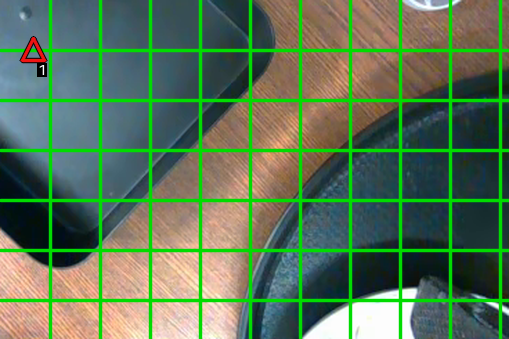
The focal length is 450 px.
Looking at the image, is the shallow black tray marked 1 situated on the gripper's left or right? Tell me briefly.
Left, I think.

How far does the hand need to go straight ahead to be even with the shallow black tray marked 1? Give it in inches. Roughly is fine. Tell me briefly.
8 inches.

